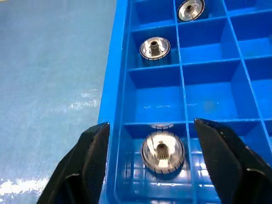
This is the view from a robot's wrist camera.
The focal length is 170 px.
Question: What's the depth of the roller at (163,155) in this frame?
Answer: About 14.0cm.

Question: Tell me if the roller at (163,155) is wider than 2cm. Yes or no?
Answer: yes

